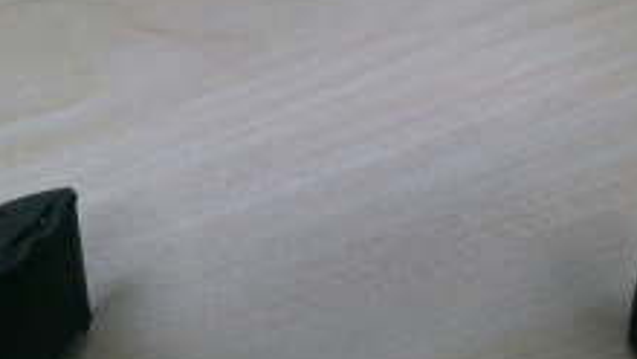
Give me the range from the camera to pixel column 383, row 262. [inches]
4.1 inches

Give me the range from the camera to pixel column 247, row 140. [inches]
4.5 inches

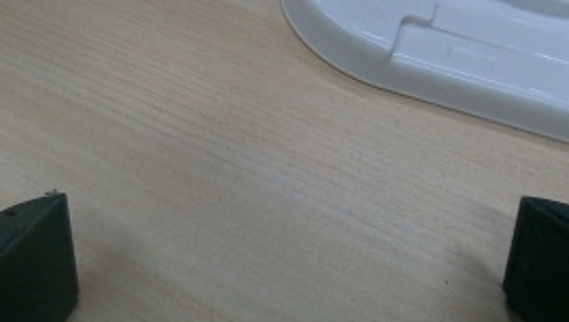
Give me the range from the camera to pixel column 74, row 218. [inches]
3.9 inches

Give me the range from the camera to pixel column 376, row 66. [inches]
4.7 inches

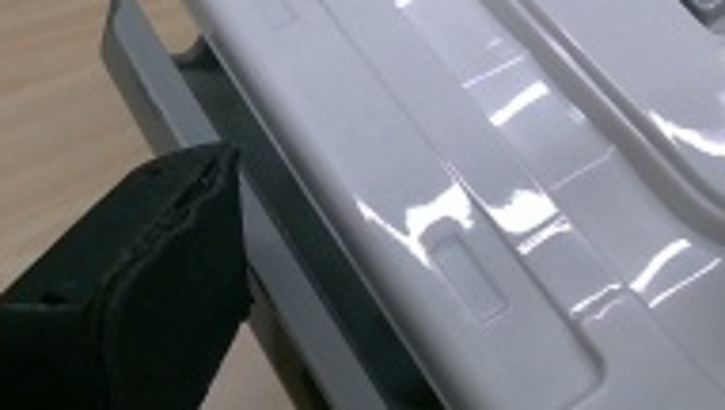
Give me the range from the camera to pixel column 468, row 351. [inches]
3.7 inches

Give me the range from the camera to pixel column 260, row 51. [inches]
5.1 inches

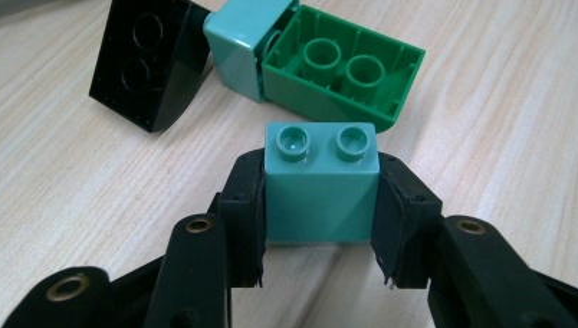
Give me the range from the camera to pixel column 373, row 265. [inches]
4.1 inches

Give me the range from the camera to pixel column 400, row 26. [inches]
5.6 inches

